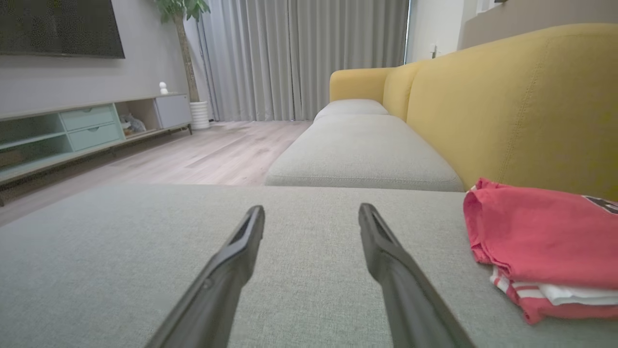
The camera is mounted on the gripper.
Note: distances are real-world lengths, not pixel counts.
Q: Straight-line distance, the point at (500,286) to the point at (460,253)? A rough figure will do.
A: Straight line: 6 cm.
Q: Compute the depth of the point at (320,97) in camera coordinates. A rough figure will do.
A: Roughly 344 cm.
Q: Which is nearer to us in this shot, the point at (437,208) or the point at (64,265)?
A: The point at (64,265) is nearer.
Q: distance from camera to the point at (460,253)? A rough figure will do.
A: Roughly 27 cm from the viewpoint.
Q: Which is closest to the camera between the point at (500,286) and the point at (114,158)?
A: The point at (500,286) is nearer.
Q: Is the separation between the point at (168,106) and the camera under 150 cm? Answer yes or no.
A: No
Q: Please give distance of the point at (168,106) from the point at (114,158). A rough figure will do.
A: About 77 cm apart.
